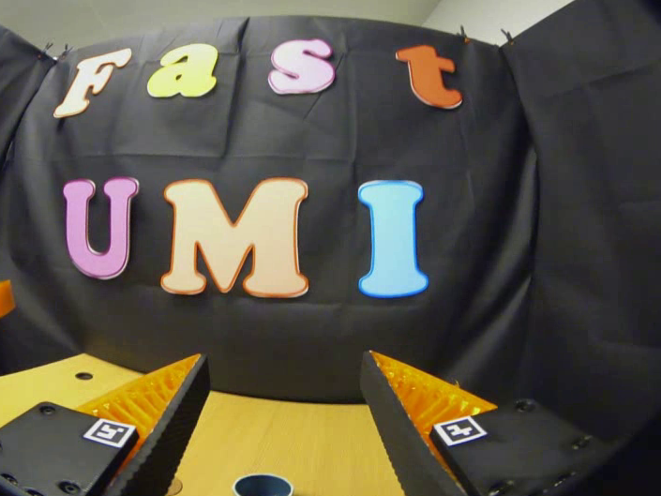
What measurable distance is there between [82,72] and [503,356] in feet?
6.132

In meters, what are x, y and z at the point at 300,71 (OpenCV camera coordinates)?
(-0.076, -0.631, 0.800)

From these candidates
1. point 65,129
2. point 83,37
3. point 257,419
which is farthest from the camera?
point 83,37

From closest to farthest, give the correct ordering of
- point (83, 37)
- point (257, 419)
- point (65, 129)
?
point (257, 419) → point (65, 129) → point (83, 37)

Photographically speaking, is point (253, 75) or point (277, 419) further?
point (253, 75)

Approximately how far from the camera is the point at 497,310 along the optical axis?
73.4 cm

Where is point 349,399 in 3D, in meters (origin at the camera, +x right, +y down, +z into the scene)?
(0.063, 0.452, 0.700)

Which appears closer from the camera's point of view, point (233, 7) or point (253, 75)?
point (253, 75)

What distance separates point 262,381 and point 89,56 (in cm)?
160.5

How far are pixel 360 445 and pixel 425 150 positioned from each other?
0.844 meters

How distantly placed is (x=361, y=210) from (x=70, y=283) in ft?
2.816

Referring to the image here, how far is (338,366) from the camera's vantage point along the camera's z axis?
0.707 m

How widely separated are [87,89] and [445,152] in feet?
4.179

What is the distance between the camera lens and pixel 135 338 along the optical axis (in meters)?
0.671

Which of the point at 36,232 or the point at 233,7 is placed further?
the point at 233,7

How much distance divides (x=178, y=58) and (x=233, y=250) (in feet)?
2.656

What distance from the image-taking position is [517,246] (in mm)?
752

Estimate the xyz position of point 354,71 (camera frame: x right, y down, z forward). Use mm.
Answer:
(102, -649, 831)

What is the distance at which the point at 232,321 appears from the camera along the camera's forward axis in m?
0.698

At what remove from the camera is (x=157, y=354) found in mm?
678

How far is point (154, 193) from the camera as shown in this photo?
0.668m

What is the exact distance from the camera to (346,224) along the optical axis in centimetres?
74.2

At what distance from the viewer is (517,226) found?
2.506 feet
